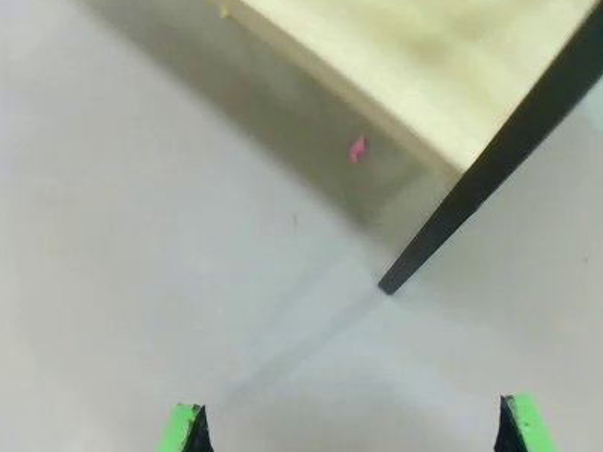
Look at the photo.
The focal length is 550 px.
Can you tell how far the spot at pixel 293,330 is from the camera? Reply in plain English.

Measured from the camera, the spot at pixel 293,330 is 314 millimetres away.

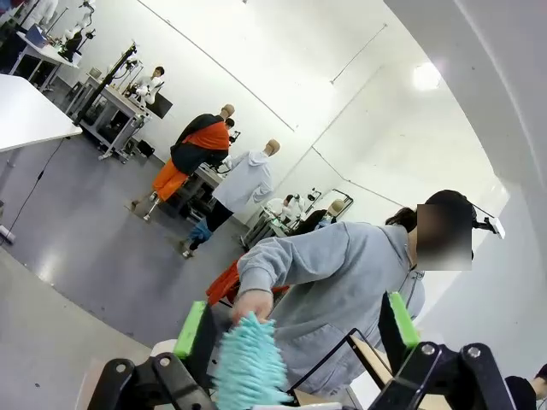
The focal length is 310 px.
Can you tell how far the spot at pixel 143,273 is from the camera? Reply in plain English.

Measured from the camera, the spot at pixel 143,273 is 2556 millimetres away.

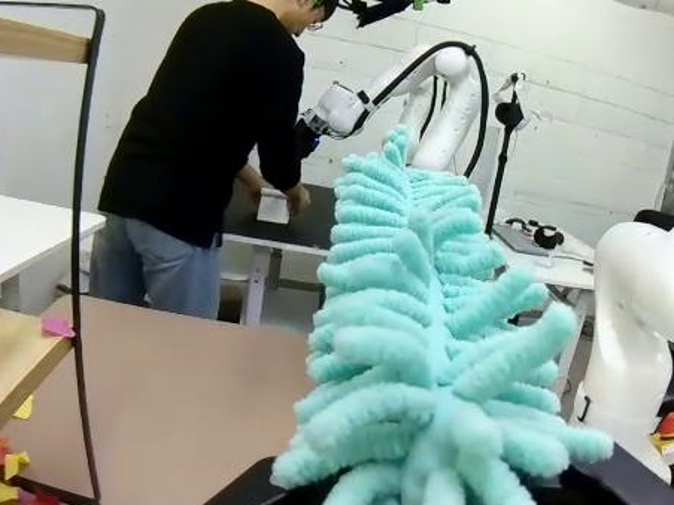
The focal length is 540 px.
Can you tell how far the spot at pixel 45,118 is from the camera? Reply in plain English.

Measured from the camera, the spot at pixel 45,118 is 2145 millimetres away.

